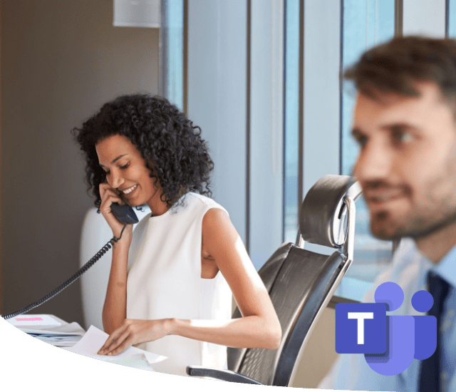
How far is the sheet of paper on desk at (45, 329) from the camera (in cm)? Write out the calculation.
Opposite edges: (16, 327), (83, 329)
True size ≈ 15.0 cm
Size in pixels = sqrt((83 - 16)^2 + (329 - 327)^2) = 67 px
Focal length ≈ 1480 px
Distance = focal length * true size / size in pixels = 1480 * 15.0 / 67 = 331.3 cm
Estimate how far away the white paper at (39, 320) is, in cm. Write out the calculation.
Opposite edges: (6, 320), (63, 320)
True size ≈ 12.7 cm
Size in pixels = 63 - 6 = 57 px
Distance = focal length * true size / size in pixels = 1480 * 12.7 / 57 = 329.8 cm
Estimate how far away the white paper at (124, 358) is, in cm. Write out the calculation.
Opposite edges: (62, 348), (166, 358)
True size ≈ 22.3 cm
Size in pixels = sqrt((166 - 62)^2 + (358 - 348)^2) = 104 px
Distance = focal length * true size / size in pixels = 1480 * 22.3 / 104 = 317.3 cm
